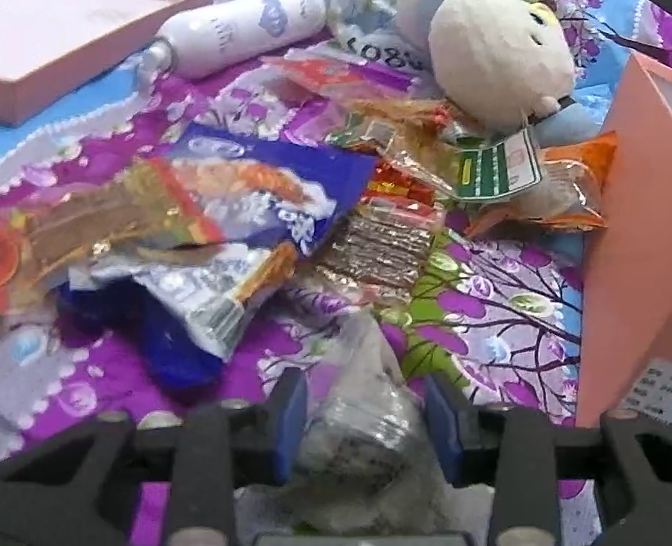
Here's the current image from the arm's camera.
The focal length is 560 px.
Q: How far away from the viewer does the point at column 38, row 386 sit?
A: About 7.3 inches.
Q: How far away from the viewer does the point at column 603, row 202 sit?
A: About 12.9 inches.
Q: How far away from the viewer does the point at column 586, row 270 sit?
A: About 12.5 inches.
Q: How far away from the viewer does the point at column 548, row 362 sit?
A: About 10.0 inches.
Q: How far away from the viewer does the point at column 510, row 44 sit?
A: About 15.1 inches.
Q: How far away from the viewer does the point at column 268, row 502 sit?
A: About 5.6 inches.
